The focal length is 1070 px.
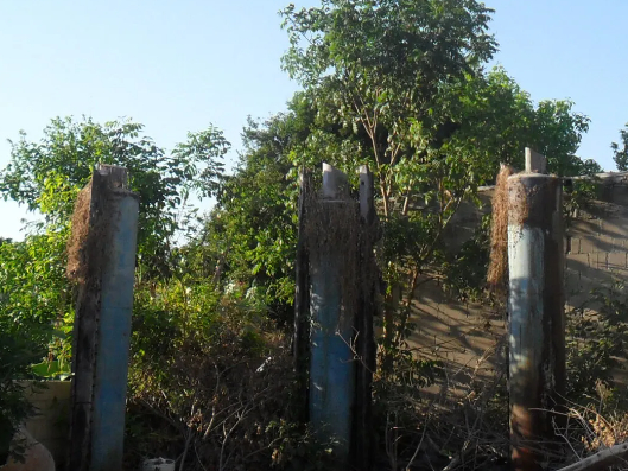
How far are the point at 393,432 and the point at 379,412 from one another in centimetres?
26

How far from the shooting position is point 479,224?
13.2 m

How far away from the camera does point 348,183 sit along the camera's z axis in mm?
10944

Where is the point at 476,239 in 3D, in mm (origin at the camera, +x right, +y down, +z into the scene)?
(1996, 40, 13059)

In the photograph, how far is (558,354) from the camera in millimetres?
8970

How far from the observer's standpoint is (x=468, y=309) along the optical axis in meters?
13.2

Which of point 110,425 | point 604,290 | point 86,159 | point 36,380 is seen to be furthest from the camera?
point 86,159

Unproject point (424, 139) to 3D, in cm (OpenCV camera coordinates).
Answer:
(145, -126, 1394)

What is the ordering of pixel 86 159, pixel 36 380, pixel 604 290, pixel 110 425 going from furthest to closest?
1. pixel 86 159
2. pixel 604 290
3. pixel 110 425
4. pixel 36 380

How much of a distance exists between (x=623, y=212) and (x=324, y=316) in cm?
422

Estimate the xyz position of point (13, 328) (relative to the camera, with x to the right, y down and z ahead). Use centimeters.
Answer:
(-213, 65, 779)

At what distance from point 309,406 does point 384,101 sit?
7.24 m

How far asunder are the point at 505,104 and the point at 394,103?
2.49m

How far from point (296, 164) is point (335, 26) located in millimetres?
5278

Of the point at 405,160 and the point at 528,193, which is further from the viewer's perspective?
the point at 405,160

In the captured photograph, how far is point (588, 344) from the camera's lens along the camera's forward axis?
11937 millimetres

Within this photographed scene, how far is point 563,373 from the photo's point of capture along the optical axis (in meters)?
9.00

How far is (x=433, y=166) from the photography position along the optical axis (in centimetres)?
1335

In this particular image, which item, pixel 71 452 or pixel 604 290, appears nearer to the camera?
pixel 71 452

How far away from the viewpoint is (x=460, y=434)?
9629 millimetres

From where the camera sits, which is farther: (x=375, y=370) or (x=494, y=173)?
(x=494, y=173)

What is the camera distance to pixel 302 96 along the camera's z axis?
19.3 meters

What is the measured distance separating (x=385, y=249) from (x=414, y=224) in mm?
505
